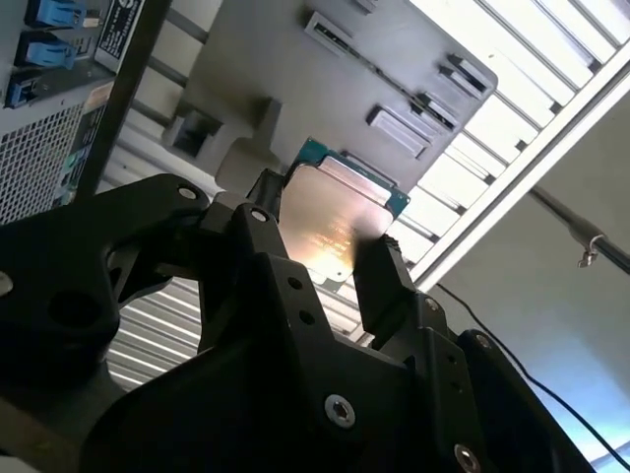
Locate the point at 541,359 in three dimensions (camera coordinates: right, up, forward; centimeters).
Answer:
(103.6, -56.1, 175.5)

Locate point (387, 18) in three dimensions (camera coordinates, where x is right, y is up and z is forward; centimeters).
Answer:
(5.6, 16.7, 29.7)

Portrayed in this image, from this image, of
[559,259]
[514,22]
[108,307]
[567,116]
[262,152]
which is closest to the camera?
[108,307]

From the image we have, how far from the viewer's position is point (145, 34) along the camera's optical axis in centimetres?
29.3

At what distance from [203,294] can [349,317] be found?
375mm

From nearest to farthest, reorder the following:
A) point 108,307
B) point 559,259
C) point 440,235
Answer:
point 108,307
point 440,235
point 559,259

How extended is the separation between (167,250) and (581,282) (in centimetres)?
180.9

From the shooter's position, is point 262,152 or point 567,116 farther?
point 567,116

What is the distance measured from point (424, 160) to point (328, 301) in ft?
0.63

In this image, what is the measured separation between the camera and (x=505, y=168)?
0.37m

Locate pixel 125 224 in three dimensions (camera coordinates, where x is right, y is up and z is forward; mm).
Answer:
(-41, 2, 83)

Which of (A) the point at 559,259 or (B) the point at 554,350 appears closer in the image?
(A) the point at 559,259

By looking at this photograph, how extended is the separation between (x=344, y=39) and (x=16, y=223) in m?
0.27

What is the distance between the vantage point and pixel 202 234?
0.10m

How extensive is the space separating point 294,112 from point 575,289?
1644 mm

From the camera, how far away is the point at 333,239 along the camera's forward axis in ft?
0.47

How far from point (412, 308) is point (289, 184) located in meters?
0.06

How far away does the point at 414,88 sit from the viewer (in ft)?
1.06

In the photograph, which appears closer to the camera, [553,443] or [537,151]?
[553,443]

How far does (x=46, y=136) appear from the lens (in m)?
0.24

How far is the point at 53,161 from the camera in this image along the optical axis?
272 millimetres

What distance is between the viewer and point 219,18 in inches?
11.65

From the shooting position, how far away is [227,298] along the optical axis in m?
0.09
